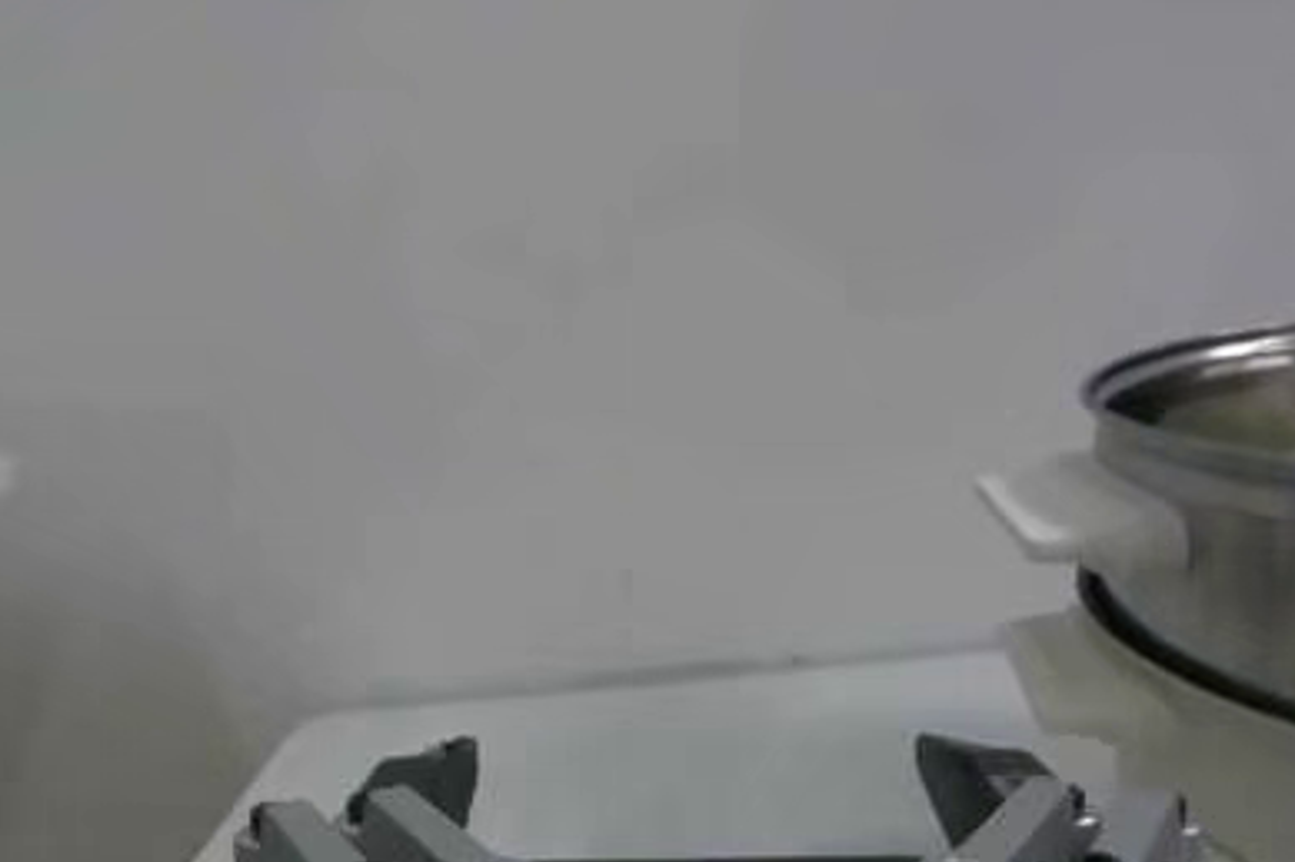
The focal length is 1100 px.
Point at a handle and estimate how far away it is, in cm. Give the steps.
Location: (1080, 517)
Opposite edges: (993, 512), (1173, 512)
Size in the image = 1173 − 993 = 180 px
Physical size ≈ 5.4 cm
Distance = focal length × physical size / size in the image = 1100 × 5.4 / 180 = 33.0 cm
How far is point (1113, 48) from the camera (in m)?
0.620
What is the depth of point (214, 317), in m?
0.680
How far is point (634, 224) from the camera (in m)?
0.657
